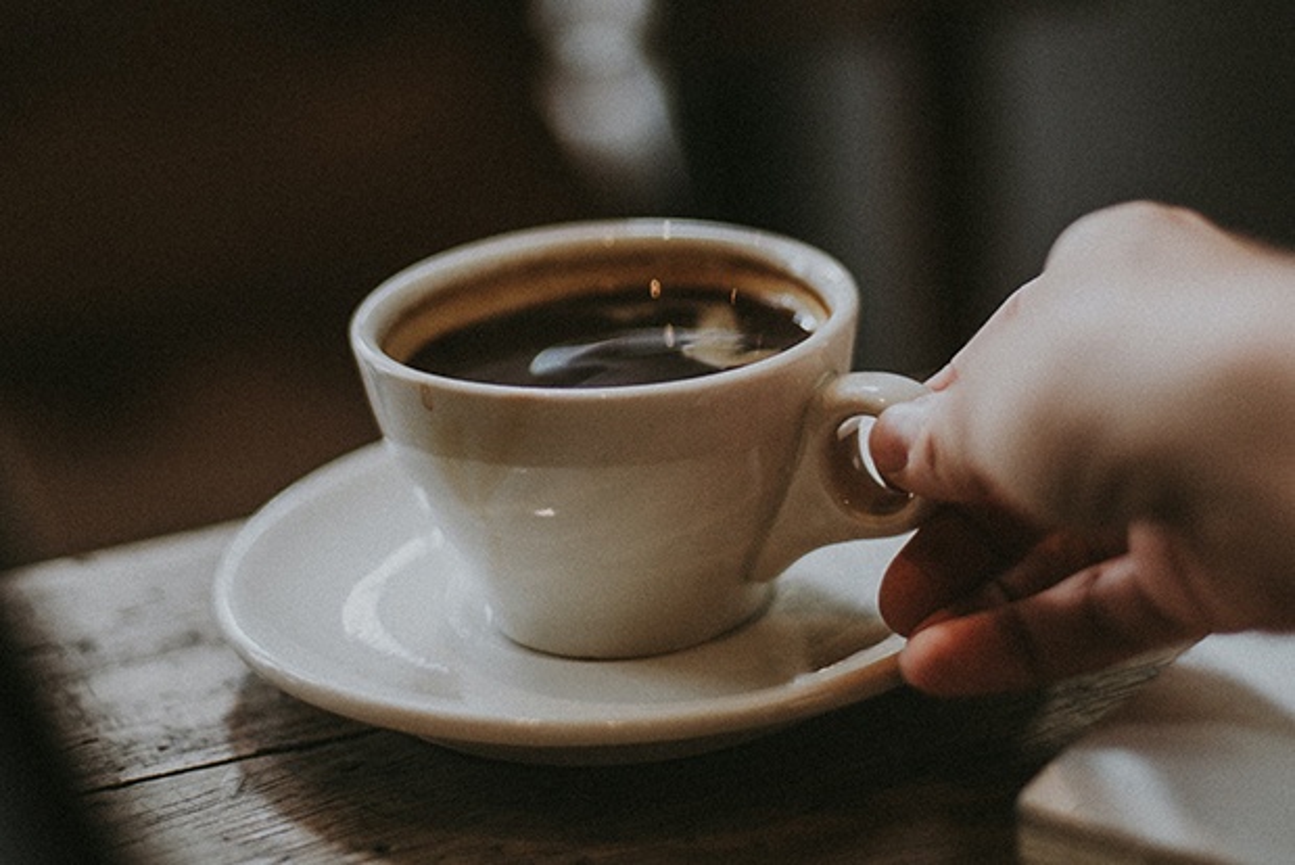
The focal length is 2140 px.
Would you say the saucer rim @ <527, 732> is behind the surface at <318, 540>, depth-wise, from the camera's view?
no
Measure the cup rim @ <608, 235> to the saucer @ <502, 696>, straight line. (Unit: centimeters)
about 12.0 centimetres
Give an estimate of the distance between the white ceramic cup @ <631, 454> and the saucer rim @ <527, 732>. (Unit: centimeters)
about 5.5 centimetres
